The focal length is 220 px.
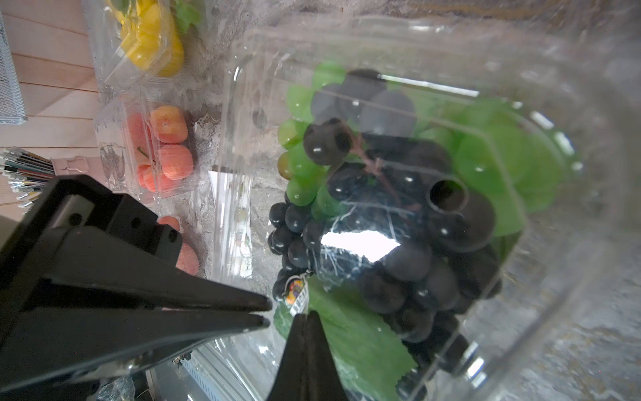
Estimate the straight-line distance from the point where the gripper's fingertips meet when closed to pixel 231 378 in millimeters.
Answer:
379

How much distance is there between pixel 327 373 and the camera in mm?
63

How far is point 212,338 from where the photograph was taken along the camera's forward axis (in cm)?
9.2

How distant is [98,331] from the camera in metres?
0.070

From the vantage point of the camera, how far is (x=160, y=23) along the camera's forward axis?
0.237 metres

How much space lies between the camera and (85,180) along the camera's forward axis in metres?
0.107

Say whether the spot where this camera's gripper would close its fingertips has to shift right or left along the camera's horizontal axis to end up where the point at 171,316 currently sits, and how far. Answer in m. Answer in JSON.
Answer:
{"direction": "left", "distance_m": 0.049}

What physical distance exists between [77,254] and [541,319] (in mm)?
209

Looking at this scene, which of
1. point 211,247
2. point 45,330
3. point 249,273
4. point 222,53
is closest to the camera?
point 45,330

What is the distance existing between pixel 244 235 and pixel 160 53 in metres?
0.210

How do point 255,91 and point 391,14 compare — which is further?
point 255,91

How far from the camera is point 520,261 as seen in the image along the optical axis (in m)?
0.117

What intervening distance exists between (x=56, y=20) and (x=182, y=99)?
0.553 metres

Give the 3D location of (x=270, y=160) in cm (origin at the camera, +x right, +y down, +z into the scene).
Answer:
(-3.6, -3.3, 21.9)

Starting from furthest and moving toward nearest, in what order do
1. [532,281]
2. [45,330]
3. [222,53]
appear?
[222,53] → [532,281] → [45,330]

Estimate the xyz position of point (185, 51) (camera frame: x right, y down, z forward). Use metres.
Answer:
(-0.154, -0.171, 0.281)

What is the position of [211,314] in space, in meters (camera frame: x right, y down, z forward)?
(-0.036, 0.041, 0.085)

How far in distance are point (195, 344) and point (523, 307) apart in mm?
166

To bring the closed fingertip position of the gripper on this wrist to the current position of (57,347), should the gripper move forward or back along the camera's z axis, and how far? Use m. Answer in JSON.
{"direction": "back", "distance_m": 0.029}

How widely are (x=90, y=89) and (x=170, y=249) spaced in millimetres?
739

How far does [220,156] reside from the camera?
27.1 cm

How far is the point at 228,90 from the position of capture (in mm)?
240

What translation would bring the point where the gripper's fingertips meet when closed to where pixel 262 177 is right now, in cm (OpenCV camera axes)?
(-4.7, -7.0, 13.5)

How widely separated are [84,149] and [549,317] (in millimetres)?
922

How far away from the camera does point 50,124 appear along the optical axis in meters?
0.561

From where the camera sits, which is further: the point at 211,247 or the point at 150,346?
the point at 211,247
